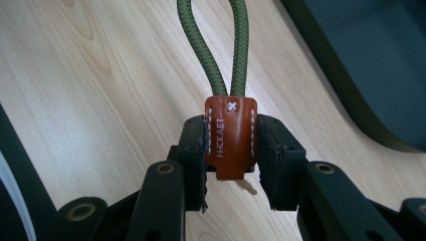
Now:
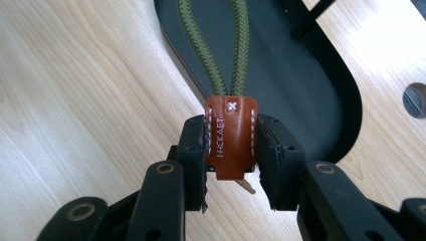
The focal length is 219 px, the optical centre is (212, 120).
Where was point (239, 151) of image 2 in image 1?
moved
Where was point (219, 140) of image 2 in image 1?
moved
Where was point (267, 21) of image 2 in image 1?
out of view
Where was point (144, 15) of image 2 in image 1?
out of view
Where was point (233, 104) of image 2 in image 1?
moved
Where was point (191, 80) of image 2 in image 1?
[299, 33]
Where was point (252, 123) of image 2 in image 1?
on the gripper
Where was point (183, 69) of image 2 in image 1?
[290, 20]
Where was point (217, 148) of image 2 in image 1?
moved
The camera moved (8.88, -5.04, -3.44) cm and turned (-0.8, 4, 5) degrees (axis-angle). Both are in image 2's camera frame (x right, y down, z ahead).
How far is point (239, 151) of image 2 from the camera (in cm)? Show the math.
Match in image 1: it moved, so can't triangulate
Depth ≈ 9.5 cm
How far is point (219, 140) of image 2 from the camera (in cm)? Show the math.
Match in image 1: it moved, so can't triangulate
Depth ≈ 9.5 cm
